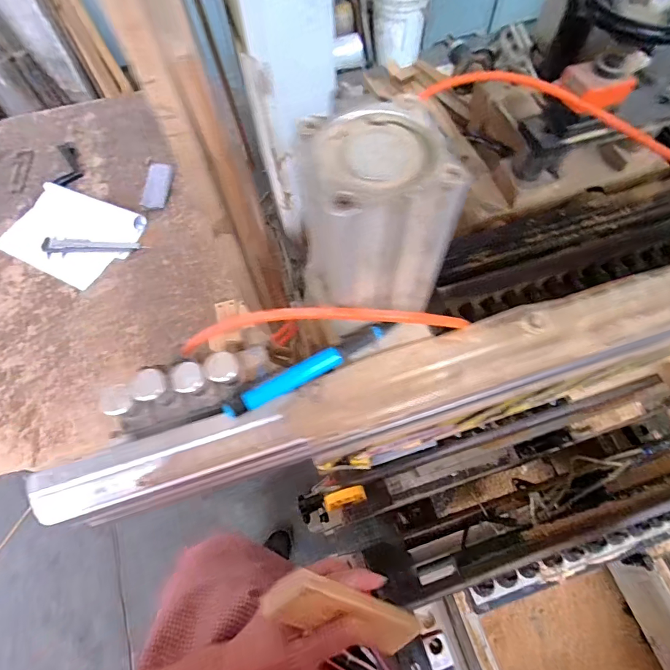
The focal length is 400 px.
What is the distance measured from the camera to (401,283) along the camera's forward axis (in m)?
0.239

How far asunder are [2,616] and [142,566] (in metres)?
0.403

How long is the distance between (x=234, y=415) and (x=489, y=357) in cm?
16.9

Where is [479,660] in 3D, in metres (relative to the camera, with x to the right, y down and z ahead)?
(0.322, 0.725, 0.893)

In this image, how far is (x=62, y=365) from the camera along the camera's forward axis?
861 mm

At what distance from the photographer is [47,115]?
3.934ft

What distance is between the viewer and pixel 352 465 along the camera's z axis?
0.396 metres

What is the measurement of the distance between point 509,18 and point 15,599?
3005mm

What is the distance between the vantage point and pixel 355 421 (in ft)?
0.830

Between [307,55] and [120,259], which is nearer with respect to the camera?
[307,55]

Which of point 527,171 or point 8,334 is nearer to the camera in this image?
point 527,171

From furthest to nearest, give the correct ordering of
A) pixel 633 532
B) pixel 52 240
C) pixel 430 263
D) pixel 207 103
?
pixel 52 240, pixel 633 532, pixel 207 103, pixel 430 263

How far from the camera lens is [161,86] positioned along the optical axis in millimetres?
238

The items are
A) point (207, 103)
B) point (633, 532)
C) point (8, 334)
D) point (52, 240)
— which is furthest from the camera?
point (52, 240)

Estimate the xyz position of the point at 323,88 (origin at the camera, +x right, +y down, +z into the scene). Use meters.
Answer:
(-0.017, -0.365, 0.592)

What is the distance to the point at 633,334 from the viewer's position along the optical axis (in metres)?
0.274

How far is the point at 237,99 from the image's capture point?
0.876 metres

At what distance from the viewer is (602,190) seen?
1.896 feet

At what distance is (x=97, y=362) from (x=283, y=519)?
0.757 metres

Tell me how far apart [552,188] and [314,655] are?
59.6 centimetres

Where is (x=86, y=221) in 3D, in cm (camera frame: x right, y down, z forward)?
(-62.7, -28.6, 101.2)

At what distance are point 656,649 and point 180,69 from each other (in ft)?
5.071

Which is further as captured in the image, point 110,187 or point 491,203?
point 110,187
